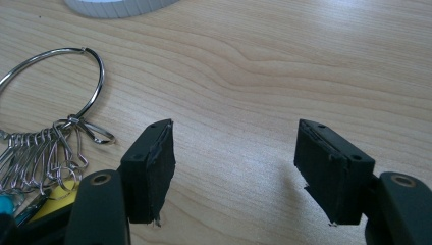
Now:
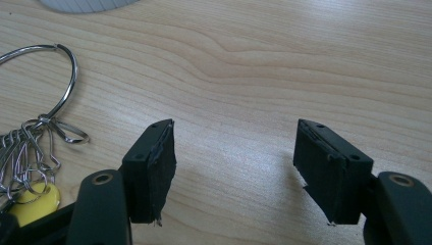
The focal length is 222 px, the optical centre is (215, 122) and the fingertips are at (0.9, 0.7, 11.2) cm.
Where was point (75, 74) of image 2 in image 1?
[102, 77]
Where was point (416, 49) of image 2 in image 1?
out of view
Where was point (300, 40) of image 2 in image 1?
[319, 51]
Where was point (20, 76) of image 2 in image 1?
[49, 77]
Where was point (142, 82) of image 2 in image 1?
[166, 87]
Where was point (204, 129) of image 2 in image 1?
[226, 135]
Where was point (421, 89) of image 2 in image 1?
out of view
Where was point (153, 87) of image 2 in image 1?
[177, 92]
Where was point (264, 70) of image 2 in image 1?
[285, 80]
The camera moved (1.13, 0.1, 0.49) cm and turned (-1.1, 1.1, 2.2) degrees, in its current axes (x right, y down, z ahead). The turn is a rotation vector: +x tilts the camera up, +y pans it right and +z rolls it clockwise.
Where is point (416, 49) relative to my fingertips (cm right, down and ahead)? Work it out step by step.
Same point in image 1: out of view, so can't triangulate
Depth by eye ≈ 14.1 cm
Right of the camera = (x - centre x) * depth / focal length = (416 - 215) * 14.1 / 222 = 12.8 cm
Down from the camera = (y - centre y) * depth / focal length = (49 - 122) * 14.1 / 222 = -4.6 cm
From the fingertips = (right, down, depth) - fingertips = (12.8, -4.6, 14.1) - (0.9, 0.7, 11.2) = (11.9, -5.3, 2.9) cm
Between the fingers? no
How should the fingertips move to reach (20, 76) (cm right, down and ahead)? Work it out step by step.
Same point in image 1: (49, 77)
Lens distortion: small
Without the rotation = (49, 77) rotated by (1.1, -1.1, -2.2) degrees = (40, 78)
Parallax in x = 40 - 20 = 20 px
Pixels from centre = 40 - 215 = -175 px
Depth = (focal length * move right - pixels from centre * move ahead) / parallax = (222 * 1.13 - (-175) * 0.49) / 20 = (250.86 - (-85.75)) / 20 = 336.61 / 20 = 16.8 cm
Right of the camera ≈ -14.9 cm
Down from the camera ≈ -3.5 cm
From the fingertips = (right, down, depth) - fingertips = (-14.9, -3.5, 16.8) - (0.9, 0.7, 11.2) = (-15.8, -4.2, 5.6) cm
Between the fingers? no
